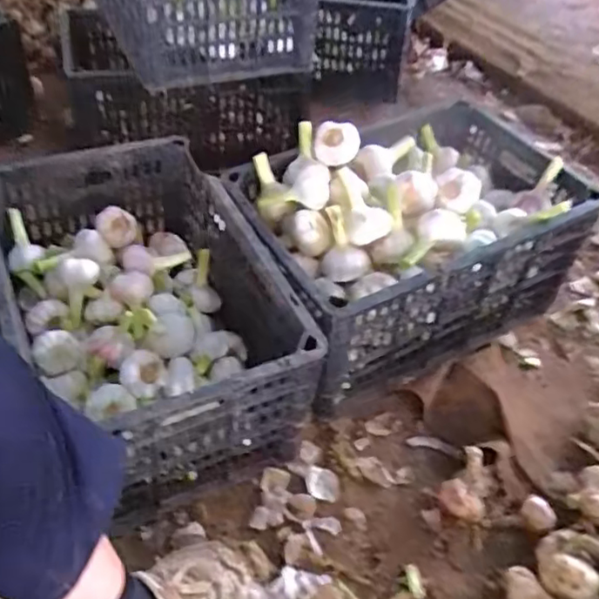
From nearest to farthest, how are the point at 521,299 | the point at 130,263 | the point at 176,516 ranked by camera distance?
the point at 176,516 → the point at 130,263 → the point at 521,299

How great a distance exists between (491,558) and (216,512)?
32.9 centimetres

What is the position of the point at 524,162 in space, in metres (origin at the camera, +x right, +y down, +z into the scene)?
(0.369, -0.226, 1.014)

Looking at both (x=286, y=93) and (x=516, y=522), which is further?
(x=286, y=93)

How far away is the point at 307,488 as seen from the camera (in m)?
0.761

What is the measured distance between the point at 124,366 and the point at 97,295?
123mm

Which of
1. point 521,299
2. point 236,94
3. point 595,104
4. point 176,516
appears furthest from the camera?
point 595,104

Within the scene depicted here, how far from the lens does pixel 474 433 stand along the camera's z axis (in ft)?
2.685

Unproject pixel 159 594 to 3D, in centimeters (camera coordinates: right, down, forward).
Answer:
(-13.2, 27.8, 56.6)

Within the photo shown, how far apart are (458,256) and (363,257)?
0.113m

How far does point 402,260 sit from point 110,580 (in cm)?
47.9

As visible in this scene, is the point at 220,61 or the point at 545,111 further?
the point at 545,111

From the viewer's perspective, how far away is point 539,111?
4.628 feet

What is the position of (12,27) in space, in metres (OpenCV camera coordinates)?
(-0.471, -0.447, 0.972)

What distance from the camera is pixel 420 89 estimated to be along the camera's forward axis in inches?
62.64

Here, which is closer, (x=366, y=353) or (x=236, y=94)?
(x=366, y=353)

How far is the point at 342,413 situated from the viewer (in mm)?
833

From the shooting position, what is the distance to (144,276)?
31.01 inches

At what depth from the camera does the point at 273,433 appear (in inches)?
28.01

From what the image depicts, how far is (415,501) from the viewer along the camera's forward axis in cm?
76.7

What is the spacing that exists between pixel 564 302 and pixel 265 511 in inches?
24.11

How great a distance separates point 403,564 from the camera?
2.324 ft

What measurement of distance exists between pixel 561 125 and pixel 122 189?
102.6cm
